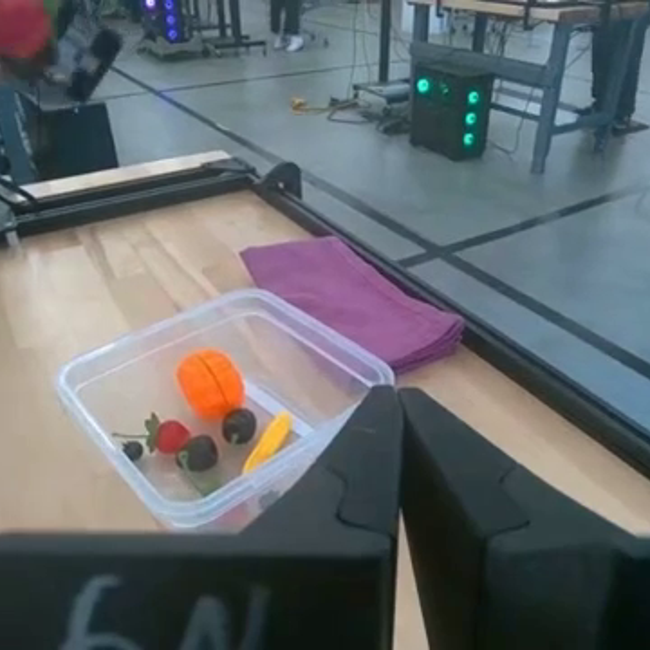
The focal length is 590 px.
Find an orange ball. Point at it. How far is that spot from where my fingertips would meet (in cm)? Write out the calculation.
Where the fingertips would meet: at (401, 419), depth ≈ 10.9 cm
Orange ball: at (208, 376), depth ≈ 41.3 cm
Ahead = object depth - fingertip depth = 41.3 - 10.9 = 30.4 cm
Right of the fingertips ≈ -10.6 cm
Down from the fingertips ≈ 2.1 cm
Straight-line distance = sqrt(ahead^2 + right^2 + down^2) = sqrt(30.4^2 + (-10.6)^2 + 2.1^2) = 32.3 cm
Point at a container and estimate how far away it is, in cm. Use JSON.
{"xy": [307, 371], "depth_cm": 45.1}
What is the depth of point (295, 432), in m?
0.428
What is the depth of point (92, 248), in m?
0.678
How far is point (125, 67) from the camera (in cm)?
544.3
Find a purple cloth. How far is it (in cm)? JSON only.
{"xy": [313, 271], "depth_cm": 59.9}
